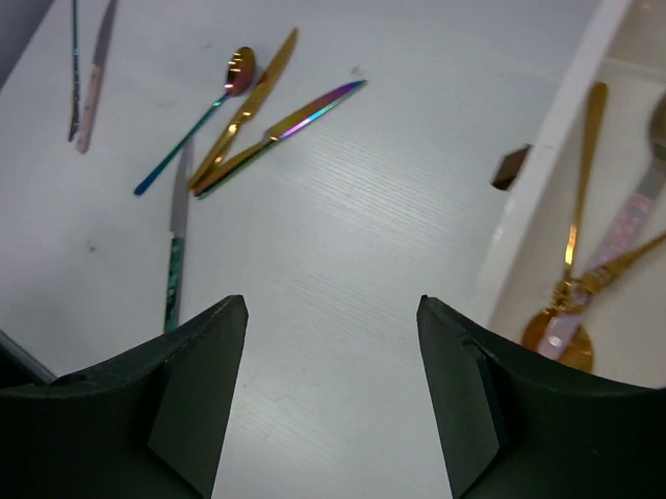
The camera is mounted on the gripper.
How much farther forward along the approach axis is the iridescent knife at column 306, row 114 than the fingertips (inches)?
12.0
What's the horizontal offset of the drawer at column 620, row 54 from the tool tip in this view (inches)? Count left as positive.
-7.7
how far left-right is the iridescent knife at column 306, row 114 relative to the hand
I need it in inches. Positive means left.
+1.0
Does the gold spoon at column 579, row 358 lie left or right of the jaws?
right
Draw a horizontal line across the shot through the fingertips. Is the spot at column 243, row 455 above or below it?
below
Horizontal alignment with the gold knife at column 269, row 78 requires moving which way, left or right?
left
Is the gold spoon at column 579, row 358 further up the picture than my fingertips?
no
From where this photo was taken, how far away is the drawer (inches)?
10.7
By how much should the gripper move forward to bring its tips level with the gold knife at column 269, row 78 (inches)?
13.9
